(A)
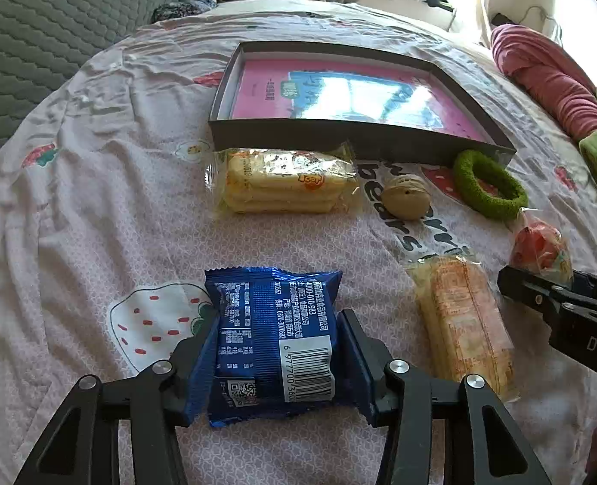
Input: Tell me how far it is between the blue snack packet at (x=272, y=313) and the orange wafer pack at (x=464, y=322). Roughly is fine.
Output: 0.09m
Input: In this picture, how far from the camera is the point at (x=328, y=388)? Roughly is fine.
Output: 0.10m
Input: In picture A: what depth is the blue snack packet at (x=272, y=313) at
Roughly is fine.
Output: 0.11m
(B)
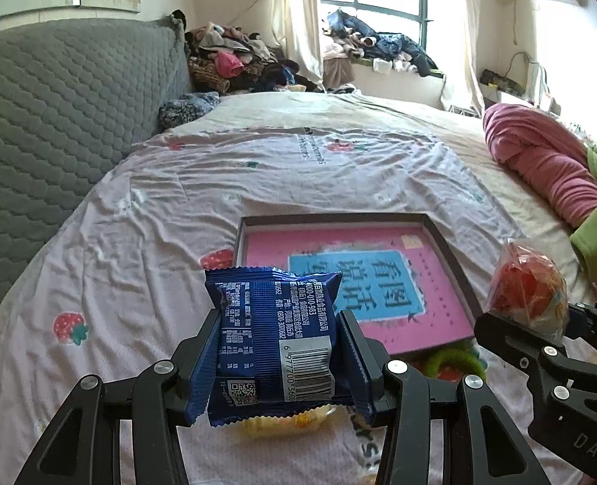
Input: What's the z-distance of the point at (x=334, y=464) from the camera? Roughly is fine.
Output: 0.18m
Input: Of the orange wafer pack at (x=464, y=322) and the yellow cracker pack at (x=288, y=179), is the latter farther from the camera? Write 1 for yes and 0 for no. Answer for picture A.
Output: 1
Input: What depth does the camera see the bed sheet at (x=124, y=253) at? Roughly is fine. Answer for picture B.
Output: 0.36m
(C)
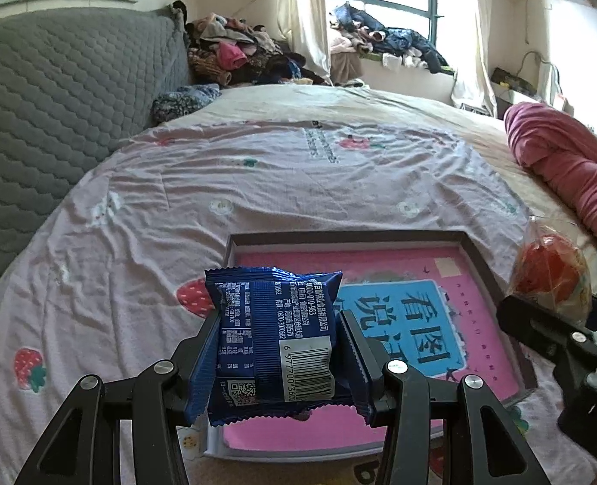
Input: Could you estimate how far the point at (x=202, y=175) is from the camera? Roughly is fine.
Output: 0.44m
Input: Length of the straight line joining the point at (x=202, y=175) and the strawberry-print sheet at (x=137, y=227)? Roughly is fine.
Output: 0.16m
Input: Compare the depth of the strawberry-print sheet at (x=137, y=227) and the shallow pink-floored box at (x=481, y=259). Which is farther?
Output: the strawberry-print sheet
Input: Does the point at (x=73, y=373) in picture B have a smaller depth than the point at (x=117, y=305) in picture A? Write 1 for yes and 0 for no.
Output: 0
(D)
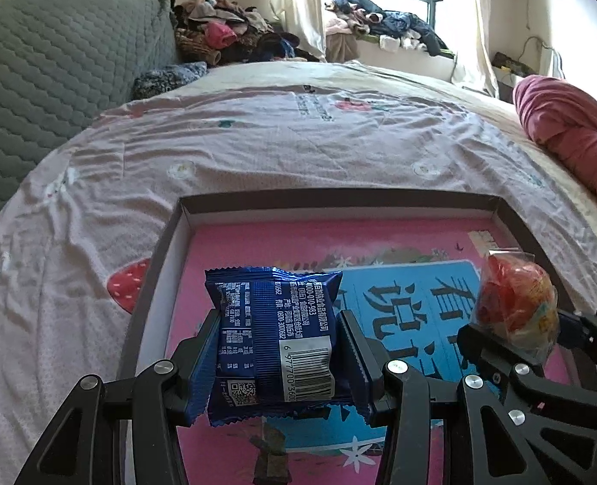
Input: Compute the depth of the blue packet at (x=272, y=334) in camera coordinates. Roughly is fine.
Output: 0.11m
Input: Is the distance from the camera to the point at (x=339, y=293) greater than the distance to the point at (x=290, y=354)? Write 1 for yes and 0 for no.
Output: 1
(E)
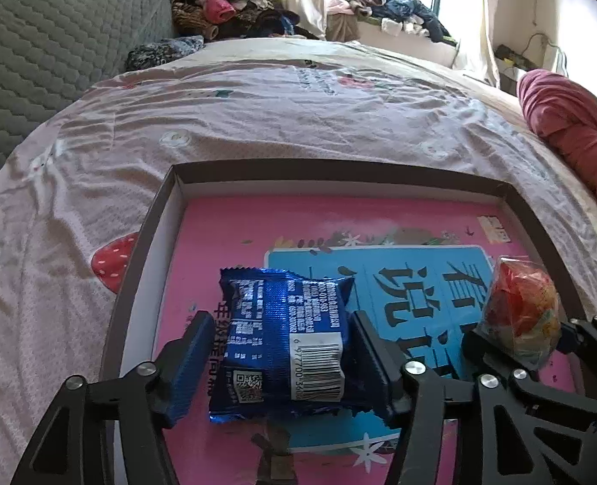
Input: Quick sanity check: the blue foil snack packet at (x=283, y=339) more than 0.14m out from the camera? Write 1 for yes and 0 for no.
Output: 0
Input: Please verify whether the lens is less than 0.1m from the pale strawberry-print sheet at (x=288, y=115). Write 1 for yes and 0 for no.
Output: 0
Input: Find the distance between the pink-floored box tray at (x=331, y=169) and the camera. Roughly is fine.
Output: 0.19m
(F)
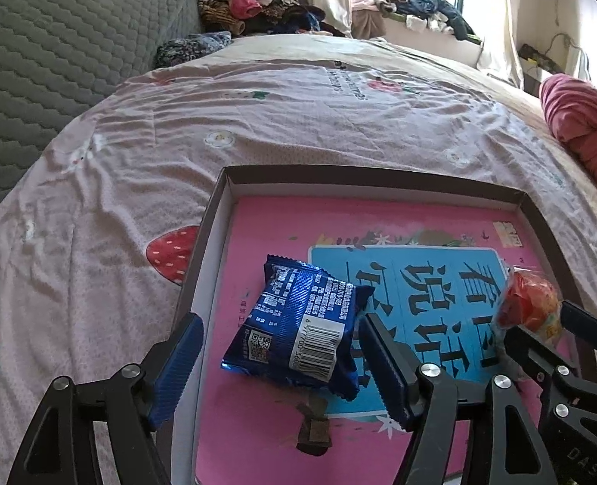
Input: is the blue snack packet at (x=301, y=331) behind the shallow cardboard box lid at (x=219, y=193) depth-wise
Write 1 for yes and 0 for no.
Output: 0
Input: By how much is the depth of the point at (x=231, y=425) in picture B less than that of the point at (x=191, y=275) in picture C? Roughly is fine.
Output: 0.08m
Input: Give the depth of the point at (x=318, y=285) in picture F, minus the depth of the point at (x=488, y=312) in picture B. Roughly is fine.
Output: 0.04m
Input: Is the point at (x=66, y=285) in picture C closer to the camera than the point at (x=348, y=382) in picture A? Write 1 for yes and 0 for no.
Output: 0
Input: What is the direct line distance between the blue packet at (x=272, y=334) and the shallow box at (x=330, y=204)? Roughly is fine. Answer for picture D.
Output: 0.13m
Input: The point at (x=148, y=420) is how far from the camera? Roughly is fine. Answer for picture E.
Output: 0.05m
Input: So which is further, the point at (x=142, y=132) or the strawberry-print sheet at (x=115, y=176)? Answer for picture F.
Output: the point at (x=142, y=132)
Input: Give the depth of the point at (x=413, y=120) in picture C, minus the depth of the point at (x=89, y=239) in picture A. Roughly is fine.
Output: 0.69m
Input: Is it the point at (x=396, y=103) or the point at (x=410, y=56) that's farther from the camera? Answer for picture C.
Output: the point at (x=410, y=56)
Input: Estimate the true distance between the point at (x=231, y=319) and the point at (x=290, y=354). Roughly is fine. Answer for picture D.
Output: 0.03m
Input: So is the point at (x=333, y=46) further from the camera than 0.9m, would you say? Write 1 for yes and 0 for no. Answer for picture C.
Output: 1
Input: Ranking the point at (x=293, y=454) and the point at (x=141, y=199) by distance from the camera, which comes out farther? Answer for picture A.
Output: the point at (x=141, y=199)
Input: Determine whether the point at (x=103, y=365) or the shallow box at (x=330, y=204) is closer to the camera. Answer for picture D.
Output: the point at (x=103, y=365)
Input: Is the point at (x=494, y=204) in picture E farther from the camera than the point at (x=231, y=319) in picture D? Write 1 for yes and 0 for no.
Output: 1
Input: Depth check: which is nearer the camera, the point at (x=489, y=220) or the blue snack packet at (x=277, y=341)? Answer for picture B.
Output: the blue snack packet at (x=277, y=341)
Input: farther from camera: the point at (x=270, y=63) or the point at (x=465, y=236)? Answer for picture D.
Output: the point at (x=270, y=63)
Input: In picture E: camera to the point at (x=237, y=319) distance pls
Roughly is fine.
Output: 0.11m
